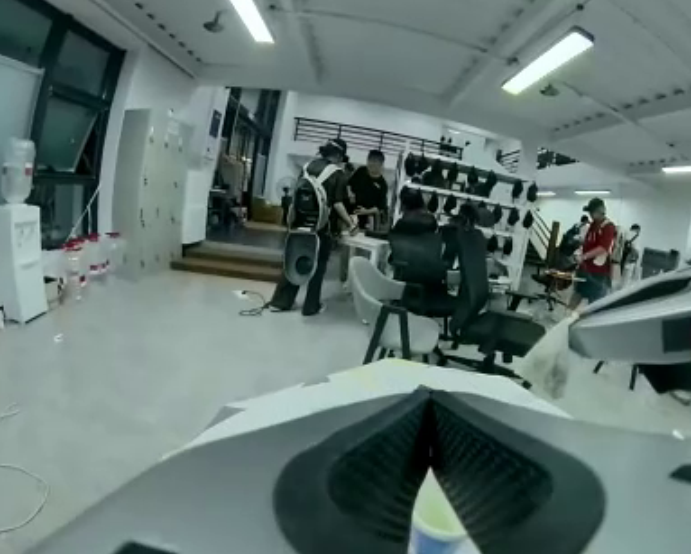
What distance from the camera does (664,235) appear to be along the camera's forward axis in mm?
2637

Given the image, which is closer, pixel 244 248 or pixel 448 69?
pixel 448 69

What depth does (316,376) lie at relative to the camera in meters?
1.750

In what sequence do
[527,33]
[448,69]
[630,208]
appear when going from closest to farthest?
[527,33] < [448,69] < [630,208]

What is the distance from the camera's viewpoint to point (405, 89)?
3286 mm

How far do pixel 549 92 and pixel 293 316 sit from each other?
10.886ft

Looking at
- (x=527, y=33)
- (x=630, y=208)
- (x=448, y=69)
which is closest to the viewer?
(x=527, y=33)

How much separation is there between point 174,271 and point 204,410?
2684mm

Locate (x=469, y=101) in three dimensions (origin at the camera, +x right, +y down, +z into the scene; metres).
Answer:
(1.686, -2.572, 3.186)

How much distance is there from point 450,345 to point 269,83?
405.9 cm

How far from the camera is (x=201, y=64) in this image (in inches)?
132.59

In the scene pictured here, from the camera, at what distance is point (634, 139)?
7.280 ft

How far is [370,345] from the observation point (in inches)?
52.10

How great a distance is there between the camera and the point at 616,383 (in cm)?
141.9

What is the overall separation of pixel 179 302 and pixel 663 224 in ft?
23.514

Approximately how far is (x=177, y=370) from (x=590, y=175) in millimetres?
6604

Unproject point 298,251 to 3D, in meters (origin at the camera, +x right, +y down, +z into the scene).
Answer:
(-0.403, -0.213, 2.377)

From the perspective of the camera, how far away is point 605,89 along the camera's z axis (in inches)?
64.83

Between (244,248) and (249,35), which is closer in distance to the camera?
(249,35)

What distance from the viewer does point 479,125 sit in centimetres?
331.8

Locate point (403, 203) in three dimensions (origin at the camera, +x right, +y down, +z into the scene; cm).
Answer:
(67.8, -90.3, 317.2)

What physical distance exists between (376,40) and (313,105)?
2729 millimetres

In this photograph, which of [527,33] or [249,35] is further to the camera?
[249,35]
